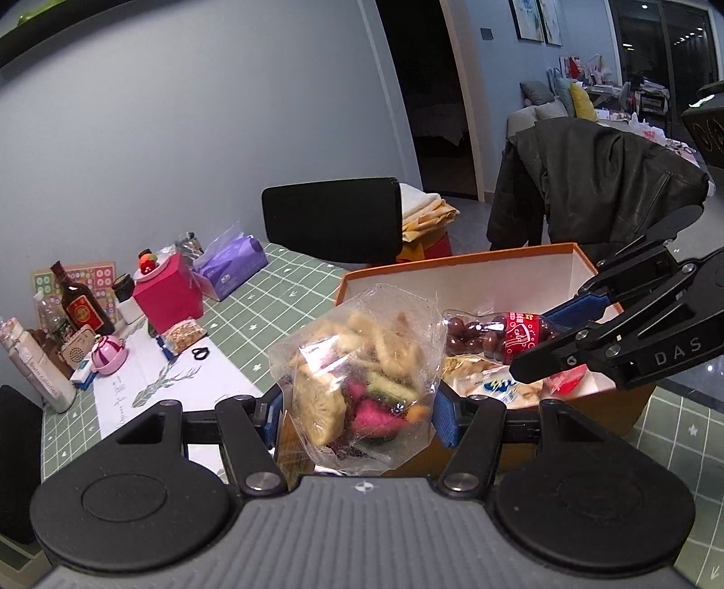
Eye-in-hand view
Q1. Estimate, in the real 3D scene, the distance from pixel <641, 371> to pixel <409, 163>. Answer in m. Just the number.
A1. 1.486

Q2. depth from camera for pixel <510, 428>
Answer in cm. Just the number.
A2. 8.7

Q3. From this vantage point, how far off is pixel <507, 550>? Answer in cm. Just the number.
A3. 3.9

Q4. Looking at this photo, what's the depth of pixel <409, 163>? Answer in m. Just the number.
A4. 1.424

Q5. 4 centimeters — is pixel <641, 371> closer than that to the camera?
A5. no

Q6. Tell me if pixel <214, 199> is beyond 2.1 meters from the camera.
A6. no

